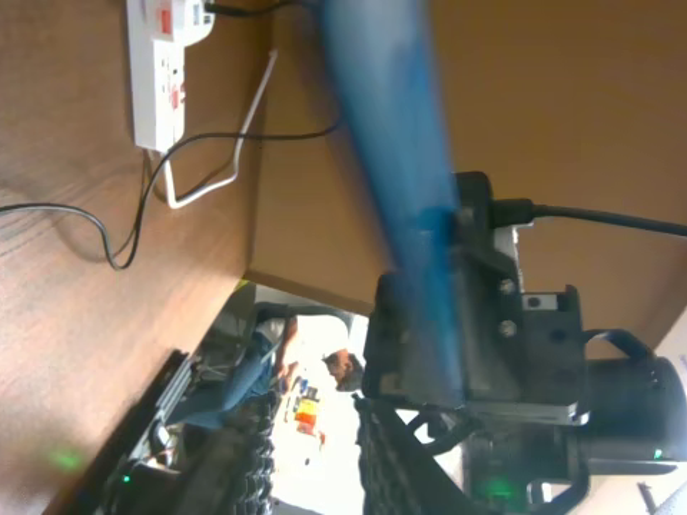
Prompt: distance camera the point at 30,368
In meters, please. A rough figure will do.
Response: Approximately 0.37 m.

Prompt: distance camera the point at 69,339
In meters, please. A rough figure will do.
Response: Approximately 0.41 m.

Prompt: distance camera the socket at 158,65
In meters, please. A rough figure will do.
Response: Approximately 0.40 m.

